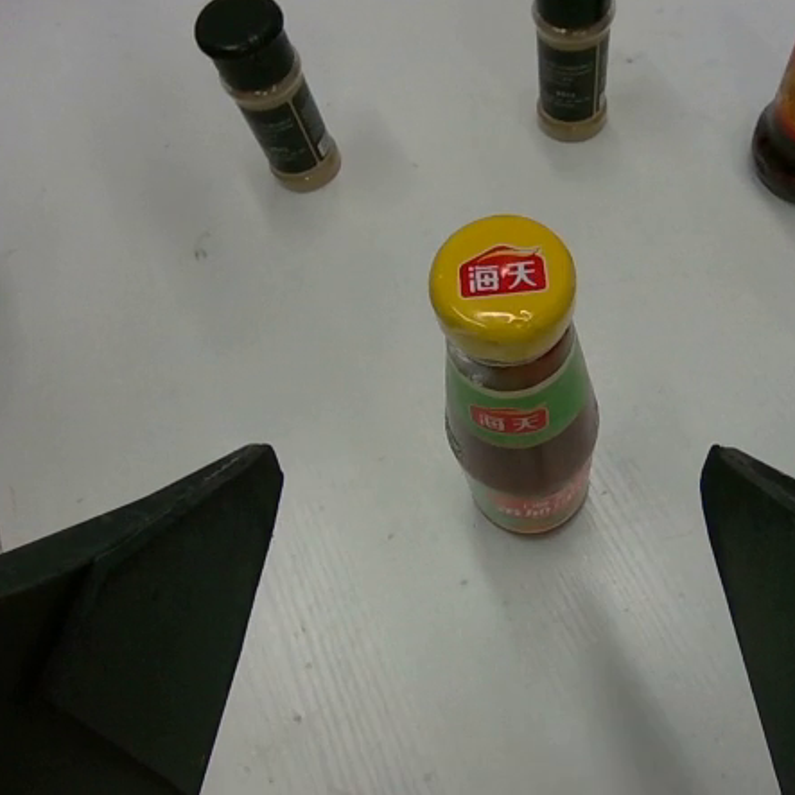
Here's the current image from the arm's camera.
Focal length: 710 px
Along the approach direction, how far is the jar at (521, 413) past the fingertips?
0.029 m or so.
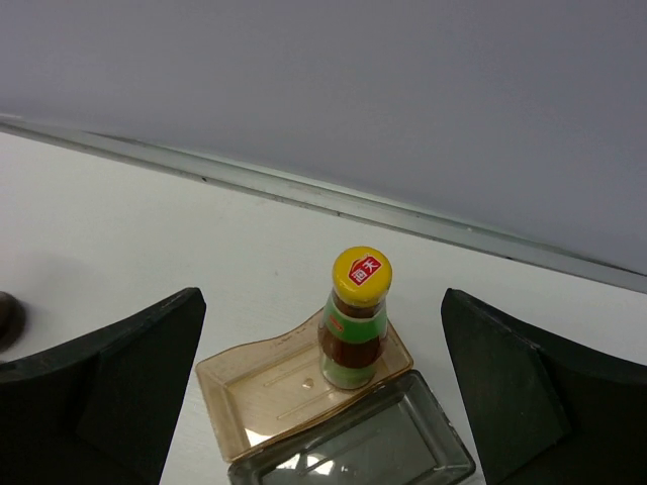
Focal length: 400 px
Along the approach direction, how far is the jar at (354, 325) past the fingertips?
0.039 m or so.
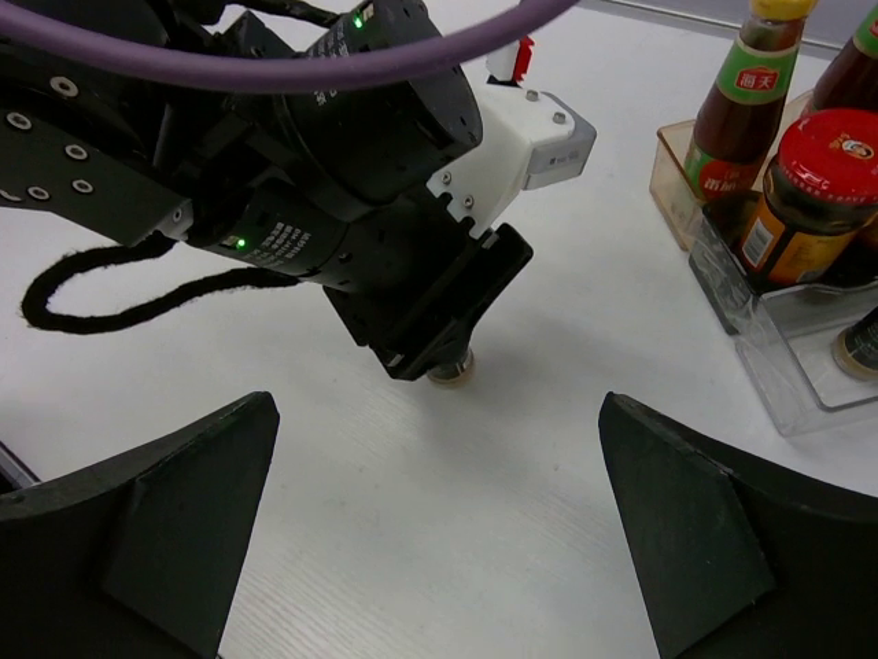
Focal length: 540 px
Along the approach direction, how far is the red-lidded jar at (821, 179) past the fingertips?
0.167 m or so.
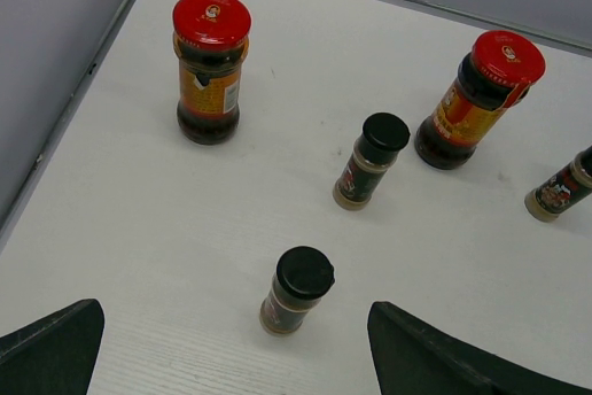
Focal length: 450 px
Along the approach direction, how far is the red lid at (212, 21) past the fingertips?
0.304 m or so.
